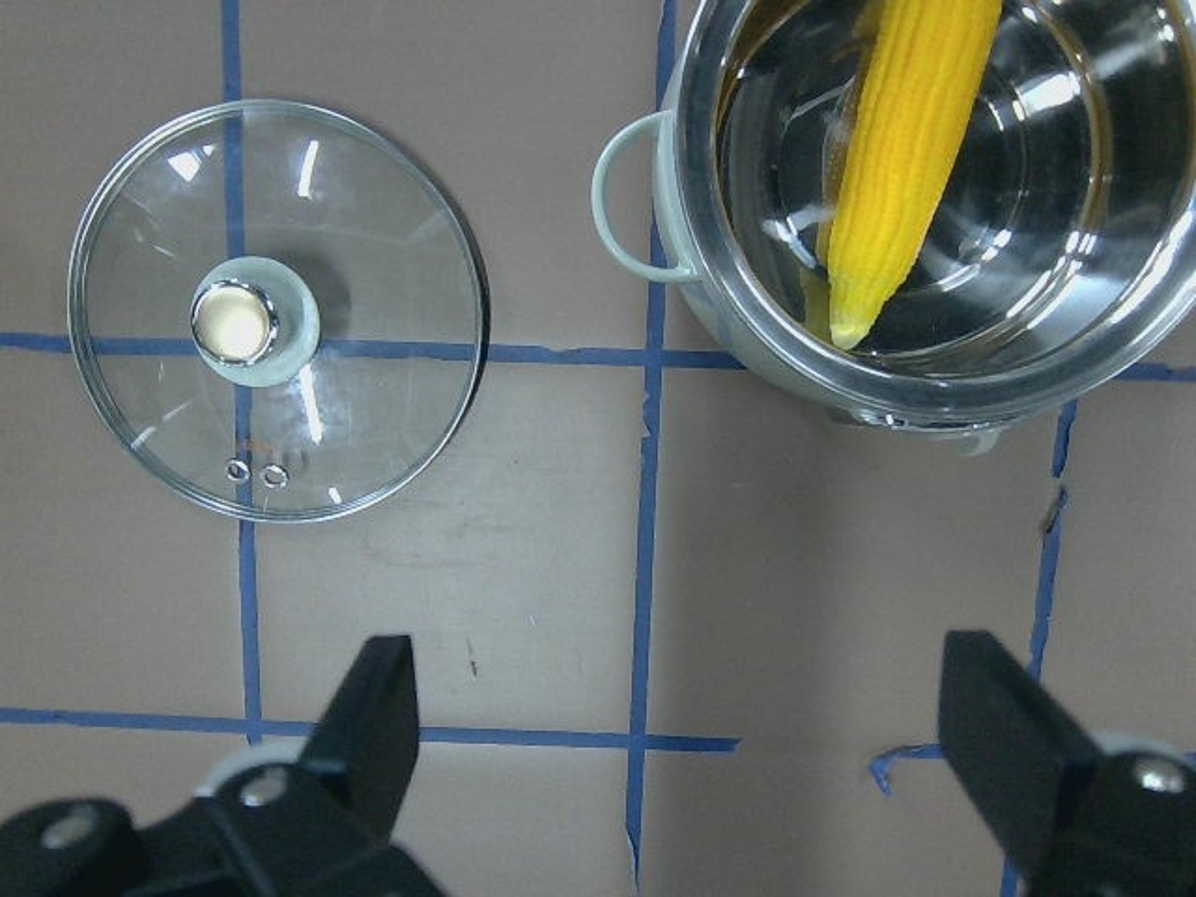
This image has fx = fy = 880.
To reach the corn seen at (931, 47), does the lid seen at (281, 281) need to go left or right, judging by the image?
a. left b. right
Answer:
b
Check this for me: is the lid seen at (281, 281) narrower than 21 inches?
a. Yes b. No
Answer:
a
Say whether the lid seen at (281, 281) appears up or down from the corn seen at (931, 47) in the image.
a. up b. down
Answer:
b
